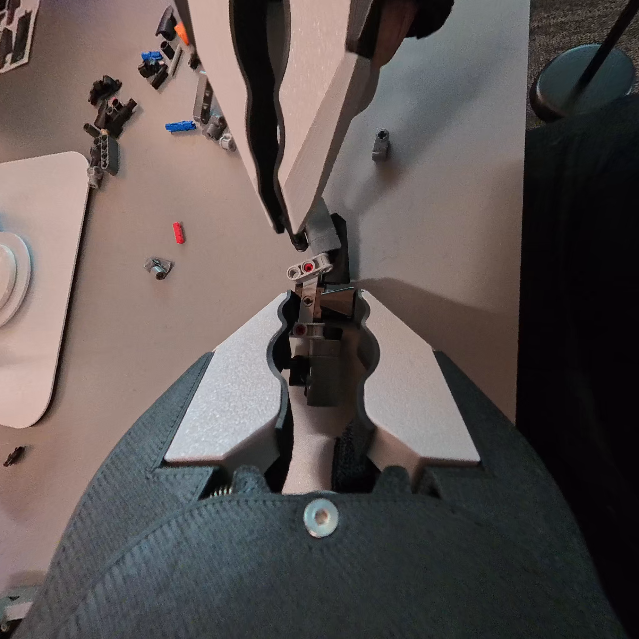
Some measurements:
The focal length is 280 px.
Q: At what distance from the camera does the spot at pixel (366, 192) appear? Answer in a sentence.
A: The distance between the lens and the spot at pixel (366, 192) is 0.17 m.
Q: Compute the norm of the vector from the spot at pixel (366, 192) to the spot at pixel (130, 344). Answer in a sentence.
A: A straight line from the spot at pixel (366, 192) to the spot at pixel (130, 344) would be 0.19 m long.
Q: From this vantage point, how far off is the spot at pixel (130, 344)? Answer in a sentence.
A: Measured from the camera, the spot at pixel (130, 344) is 0.20 m away.
